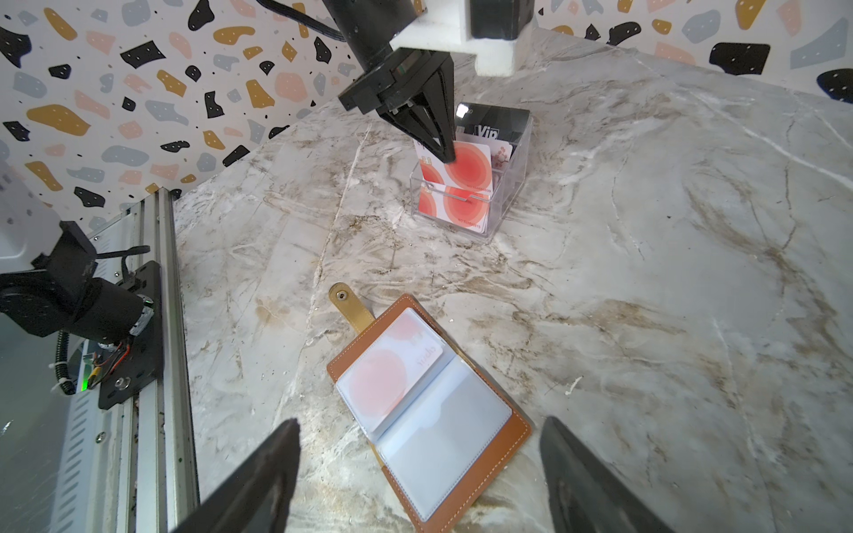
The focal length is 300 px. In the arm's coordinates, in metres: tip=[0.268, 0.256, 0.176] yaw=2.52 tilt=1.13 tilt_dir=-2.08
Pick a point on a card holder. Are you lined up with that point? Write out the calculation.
Card holder: at (445, 445)
Where the gripper would land, going straight down: (469, 472)
Offset right in the picture ≈ -0.017 m
Offset up in the picture ≈ 0.016 m
Picture right, in the arm's axes = (cos(yaw), sin(yaw)) = (cos(2.52), sin(2.52)) = (-0.813, 0.582)
Picture up, in the arm's axes = (-sin(yaw), cos(yaw)) = (-0.582, -0.813)
Move = offset right · picture right + offset up · picture up = -0.017 · (-0.813, 0.582) + 0.016 · (-0.582, -0.813) = (0.005, -0.023) m
New position = tip + move = (0.268, 0.256) + (0.005, -0.023) = (0.273, 0.233) m
Length of the move = √(0.005² + (-0.023)²) = 0.024 m
Lined up (within 0.02 m)? 0.024 ≥ 0.02, so no
